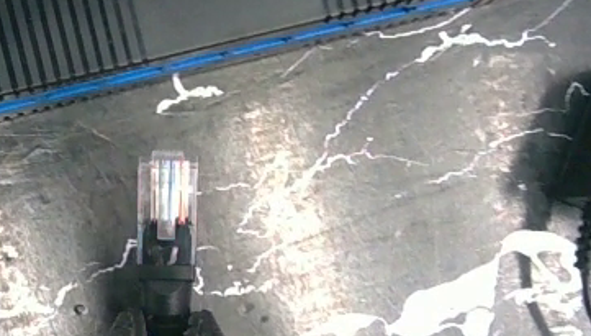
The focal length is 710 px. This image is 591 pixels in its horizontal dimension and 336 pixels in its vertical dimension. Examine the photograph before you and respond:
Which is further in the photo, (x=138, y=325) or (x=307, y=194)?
(x=307, y=194)

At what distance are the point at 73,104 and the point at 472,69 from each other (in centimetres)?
9.9

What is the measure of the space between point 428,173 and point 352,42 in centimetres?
3.7

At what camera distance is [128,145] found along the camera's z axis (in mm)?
170

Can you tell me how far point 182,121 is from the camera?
172 mm

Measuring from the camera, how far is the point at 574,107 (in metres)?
0.193

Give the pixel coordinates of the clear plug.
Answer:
[166,192]

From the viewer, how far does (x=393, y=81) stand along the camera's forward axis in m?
0.183

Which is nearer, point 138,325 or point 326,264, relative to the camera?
point 138,325

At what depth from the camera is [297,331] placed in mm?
176

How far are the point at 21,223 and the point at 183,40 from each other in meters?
0.060

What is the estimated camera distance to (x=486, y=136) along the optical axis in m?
0.188

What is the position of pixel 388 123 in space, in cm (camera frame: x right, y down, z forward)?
(2.2, -1.0, 18.3)

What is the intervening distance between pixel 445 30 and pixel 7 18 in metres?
0.105

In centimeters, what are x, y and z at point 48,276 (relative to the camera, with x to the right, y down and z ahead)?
(-6.0, 2.6, 16.4)

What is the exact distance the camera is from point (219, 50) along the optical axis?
0.508 ft

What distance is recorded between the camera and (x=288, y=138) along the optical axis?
0.178 meters

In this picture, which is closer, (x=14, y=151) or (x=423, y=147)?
(x=14, y=151)
